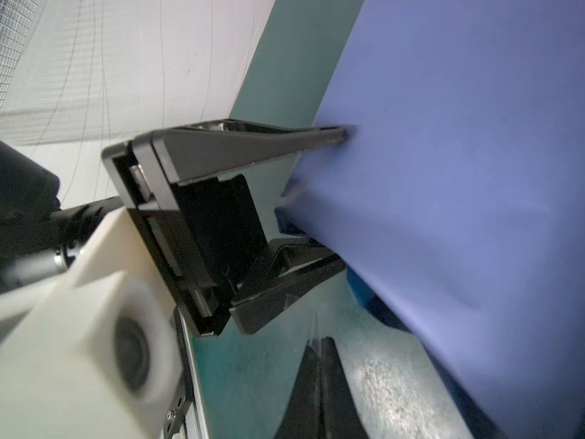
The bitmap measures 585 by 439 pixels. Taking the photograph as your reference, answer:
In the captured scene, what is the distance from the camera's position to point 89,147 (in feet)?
1.781

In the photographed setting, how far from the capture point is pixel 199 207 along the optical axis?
12.2cm

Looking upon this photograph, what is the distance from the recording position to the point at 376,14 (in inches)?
4.85

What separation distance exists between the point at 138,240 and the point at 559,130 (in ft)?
0.487

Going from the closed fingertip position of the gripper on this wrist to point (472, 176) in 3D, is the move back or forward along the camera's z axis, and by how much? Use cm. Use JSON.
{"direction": "back", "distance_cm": 3.0}

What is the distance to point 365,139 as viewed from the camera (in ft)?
0.345

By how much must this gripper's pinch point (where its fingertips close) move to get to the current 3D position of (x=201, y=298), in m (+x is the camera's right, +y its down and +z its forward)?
(-0.054, -0.010, 0.036)

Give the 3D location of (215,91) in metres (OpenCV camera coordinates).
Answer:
(-0.182, -0.292, 0.612)

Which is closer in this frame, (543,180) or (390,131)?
(543,180)

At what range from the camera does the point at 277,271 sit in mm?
142

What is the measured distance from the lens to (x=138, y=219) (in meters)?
0.116

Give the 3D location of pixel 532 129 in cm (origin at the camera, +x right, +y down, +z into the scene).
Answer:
(6.2, -2.2, 5.7)

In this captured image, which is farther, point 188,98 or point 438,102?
point 188,98

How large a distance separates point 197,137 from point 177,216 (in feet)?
0.108

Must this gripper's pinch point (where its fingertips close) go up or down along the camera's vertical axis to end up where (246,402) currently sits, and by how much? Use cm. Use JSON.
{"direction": "down", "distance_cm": 11.7}

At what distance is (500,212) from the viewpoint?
0.058m

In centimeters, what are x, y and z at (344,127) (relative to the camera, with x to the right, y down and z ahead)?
(2.6, -4.3, 11.8)

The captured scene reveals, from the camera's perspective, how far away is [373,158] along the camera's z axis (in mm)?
98

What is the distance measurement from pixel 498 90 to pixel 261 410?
0.882 feet

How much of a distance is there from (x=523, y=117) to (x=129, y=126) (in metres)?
0.664

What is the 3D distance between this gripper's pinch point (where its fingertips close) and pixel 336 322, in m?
0.099

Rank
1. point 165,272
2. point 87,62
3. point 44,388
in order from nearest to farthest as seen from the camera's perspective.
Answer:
point 44,388 → point 165,272 → point 87,62

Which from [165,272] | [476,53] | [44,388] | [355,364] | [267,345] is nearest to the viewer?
[44,388]

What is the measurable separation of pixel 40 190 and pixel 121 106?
507mm

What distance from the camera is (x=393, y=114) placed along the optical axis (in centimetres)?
9.7

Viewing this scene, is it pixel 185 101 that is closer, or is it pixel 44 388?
pixel 44 388

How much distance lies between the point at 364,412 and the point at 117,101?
0.652 metres
